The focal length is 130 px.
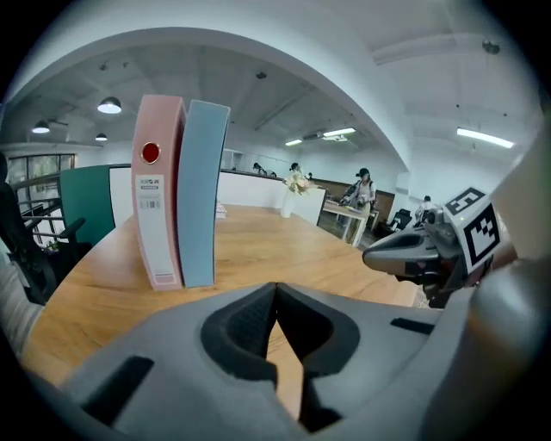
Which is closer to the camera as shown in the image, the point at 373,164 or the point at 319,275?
the point at 319,275

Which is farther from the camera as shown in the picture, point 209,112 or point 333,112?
point 333,112

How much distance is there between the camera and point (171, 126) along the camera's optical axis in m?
0.12

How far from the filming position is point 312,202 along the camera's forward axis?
124.5 centimetres

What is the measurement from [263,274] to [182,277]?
0.18m

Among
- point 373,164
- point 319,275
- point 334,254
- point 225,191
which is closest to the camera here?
point 319,275

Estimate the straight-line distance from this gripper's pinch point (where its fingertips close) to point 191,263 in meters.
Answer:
0.18

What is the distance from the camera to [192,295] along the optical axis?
0.654 feet

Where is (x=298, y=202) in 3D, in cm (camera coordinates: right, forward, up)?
(21.7, 116.6, 14.2)

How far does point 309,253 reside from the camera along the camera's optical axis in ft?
1.47

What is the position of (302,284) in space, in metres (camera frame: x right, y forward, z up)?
(0.069, 0.295, -0.164)

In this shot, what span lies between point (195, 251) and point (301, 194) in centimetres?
71.3

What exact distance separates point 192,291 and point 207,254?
88 millimetres

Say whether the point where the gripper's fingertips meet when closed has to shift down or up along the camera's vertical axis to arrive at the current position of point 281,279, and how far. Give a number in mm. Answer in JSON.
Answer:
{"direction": "down", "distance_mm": 97}

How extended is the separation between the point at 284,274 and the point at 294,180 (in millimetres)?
560

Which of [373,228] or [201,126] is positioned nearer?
[201,126]

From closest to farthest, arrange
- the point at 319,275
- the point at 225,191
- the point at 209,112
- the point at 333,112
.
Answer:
the point at 209,112, the point at 319,275, the point at 225,191, the point at 333,112

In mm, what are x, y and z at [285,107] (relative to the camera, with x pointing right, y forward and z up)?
(344, 3344, 3510)

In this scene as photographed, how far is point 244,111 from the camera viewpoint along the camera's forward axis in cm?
404.7

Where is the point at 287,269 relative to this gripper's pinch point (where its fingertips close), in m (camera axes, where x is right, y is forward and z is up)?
(0.027, 0.233, -0.087)

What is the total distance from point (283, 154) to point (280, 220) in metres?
6.47

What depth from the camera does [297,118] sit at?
3942 mm

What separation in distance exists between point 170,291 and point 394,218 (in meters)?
4.40

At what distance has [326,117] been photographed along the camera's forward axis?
3409 millimetres

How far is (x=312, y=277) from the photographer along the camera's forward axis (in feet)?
1.07

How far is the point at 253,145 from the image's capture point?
5.70m

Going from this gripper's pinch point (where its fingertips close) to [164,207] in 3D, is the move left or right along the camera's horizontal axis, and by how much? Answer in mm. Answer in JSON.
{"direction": "left", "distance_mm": 164}
